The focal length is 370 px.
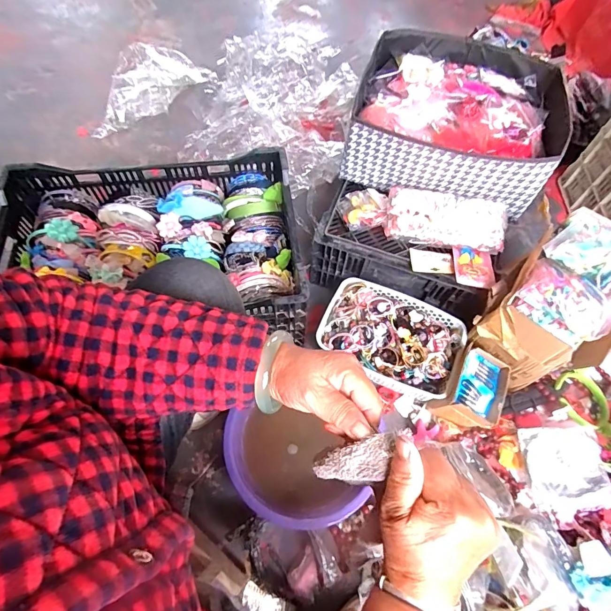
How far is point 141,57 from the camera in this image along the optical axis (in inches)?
45.37

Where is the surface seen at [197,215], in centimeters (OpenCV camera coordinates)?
(-24.2, -20.1, 83.7)

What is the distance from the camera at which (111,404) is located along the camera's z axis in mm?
323

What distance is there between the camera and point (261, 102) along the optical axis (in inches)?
45.90

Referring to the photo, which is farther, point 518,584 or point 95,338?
point 518,584

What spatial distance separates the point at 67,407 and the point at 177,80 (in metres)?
1.230

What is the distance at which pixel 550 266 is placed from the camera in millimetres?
654

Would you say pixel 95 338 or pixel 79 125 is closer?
pixel 95 338

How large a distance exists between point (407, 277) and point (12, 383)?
736 millimetres

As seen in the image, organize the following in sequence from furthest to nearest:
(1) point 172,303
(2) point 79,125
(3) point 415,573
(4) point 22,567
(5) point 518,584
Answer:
1. (2) point 79,125
2. (5) point 518,584
3. (1) point 172,303
4. (3) point 415,573
5. (4) point 22,567

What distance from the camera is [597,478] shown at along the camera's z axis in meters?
0.723

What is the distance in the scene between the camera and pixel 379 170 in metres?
0.795

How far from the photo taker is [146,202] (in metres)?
0.875

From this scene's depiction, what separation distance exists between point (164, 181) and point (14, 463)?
81.1 centimetres

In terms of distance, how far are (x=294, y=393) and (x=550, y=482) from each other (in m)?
0.714

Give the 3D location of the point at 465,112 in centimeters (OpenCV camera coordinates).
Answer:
(31.9, -38.4, 74.5)

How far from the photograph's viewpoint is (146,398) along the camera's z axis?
32.1 cm

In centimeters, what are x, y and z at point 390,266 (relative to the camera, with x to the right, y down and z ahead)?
(18.0, -8.3, 79.2)

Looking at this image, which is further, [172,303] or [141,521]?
[172,303]

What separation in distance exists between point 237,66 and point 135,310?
43.70 inches

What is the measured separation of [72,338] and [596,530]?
0.932 metres

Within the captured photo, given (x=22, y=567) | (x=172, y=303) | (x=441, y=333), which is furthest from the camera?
(x=441, y=333)

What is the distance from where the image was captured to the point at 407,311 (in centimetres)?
83.5
